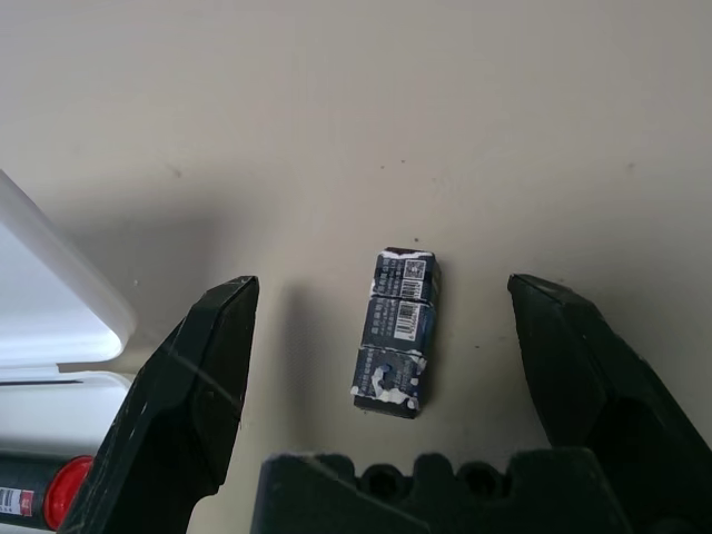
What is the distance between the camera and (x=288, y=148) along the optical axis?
6.16 inches

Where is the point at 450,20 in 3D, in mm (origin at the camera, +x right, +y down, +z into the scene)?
(37, -91, 161)

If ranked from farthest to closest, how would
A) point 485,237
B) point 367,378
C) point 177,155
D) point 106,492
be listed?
point 177,155, point 485,237, point 367,378, point 106,492

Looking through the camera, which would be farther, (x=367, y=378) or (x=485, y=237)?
(x=485, y=237)

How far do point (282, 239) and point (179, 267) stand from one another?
0.123ft

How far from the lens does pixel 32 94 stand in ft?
0.670

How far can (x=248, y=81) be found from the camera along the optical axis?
17.4 cm

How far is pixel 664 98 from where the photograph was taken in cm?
13.0

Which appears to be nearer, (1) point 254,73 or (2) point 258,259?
(2) point 258,259

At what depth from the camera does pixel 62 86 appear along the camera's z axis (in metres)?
0.201

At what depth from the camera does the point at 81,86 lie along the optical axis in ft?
0.651

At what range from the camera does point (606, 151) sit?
128mm

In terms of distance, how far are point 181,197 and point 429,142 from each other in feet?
0.297

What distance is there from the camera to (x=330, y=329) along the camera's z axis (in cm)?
12.8

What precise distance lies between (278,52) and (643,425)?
0.564 ft

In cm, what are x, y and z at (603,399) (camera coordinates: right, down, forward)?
(4.5, 2.4, 7.7)

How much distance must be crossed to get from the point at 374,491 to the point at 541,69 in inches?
5.51
